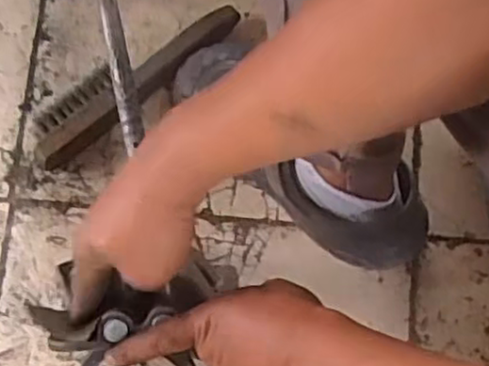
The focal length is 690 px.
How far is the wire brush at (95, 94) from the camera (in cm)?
69.1
